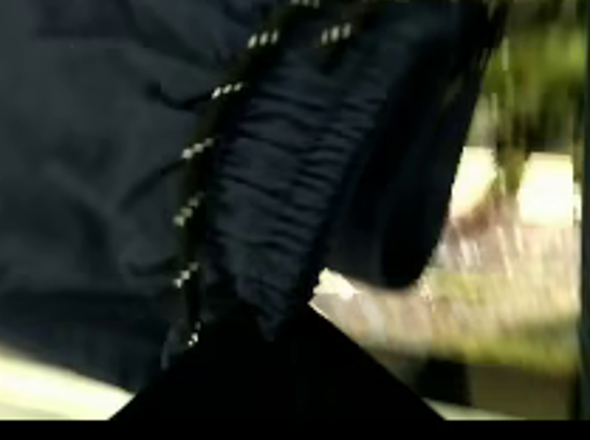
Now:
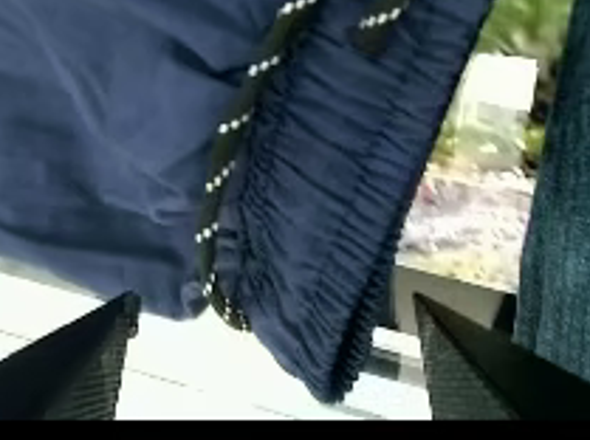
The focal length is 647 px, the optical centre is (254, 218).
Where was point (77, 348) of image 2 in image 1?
on the gripper
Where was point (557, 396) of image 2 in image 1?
on the gripper
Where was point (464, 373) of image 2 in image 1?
on the gripper
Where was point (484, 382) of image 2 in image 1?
on the gripper
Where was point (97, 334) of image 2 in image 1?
on the gripper
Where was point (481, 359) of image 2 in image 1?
on the gripper
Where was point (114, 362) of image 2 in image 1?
on the gripper
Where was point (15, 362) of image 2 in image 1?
on the gripper
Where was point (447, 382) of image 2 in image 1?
on the gripper
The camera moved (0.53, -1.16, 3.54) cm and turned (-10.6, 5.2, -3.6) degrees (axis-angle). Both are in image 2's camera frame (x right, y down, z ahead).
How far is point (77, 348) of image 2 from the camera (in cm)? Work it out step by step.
In image 1: it moves with the camera, so can't triangulate
Depth by eye ≈ 15.3 cm
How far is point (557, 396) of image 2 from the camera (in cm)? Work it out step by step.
In image 1: it moves with the camera, so can't triangulate
Depth by eye ≈ 13.0 cm
